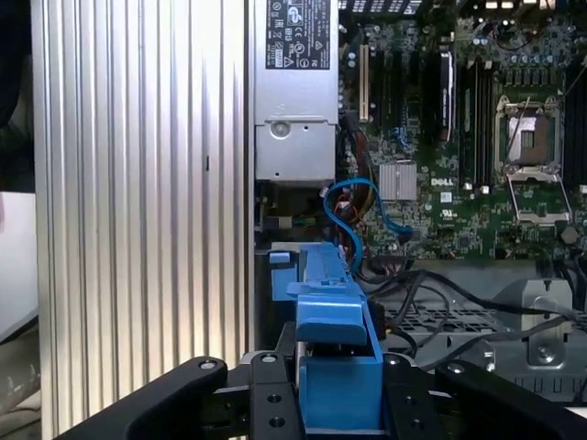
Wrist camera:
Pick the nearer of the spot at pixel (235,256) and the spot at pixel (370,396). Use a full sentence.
Comparing the spot at pixel (235,256) and the spot at pixel (370,396), the smaller distance from the camera belongs to the spot at pixel (370,396).

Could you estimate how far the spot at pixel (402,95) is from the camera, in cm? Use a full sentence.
From the lens, the spot at pixel (402,95) is about 42.1 centimeters away.

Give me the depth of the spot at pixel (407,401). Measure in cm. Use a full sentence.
The camera sees the spot at pixel (407,401) at a depth of 9.8 centimeters.

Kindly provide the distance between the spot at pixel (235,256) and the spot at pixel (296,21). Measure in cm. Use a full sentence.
A string stretched from the spot at pixel (235,256) to the spot at pixel (296,21) would measure 26.8 centimeters.

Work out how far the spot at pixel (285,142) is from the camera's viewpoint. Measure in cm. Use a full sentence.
The camera sees the spot at pixel (285,142) at a depth of 28.3 centimeters.

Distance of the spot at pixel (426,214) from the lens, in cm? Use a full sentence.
The camera sees the spot at pixel (426,214) at a depth of 42.9 centimeters.

